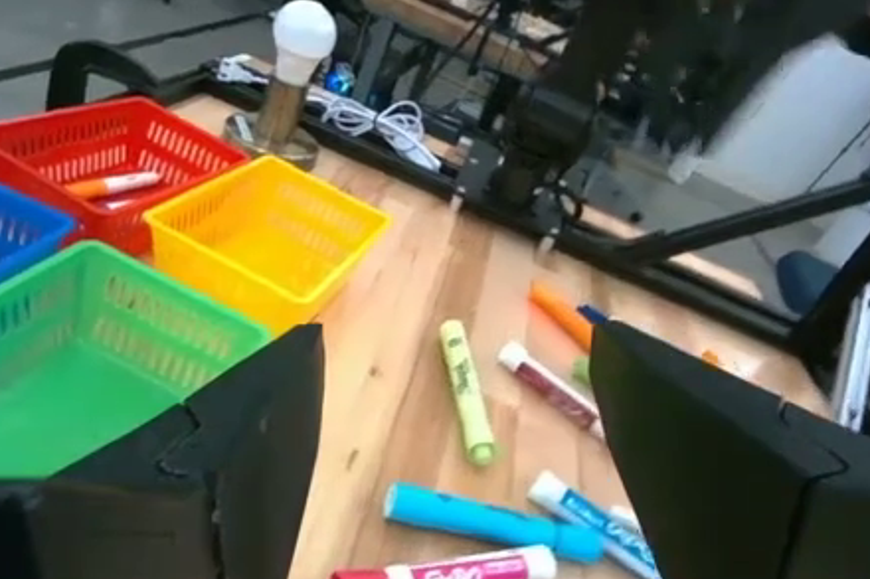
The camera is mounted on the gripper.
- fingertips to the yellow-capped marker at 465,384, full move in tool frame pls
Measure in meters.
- Right 0.028 meters, down 0.175 meters, forward 0.267 meters
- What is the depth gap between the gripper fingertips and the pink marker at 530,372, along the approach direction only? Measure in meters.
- Around 0.310 meters
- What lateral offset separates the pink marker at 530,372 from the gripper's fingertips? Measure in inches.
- Right 3.1 inches
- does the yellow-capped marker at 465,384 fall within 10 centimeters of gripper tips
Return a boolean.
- False
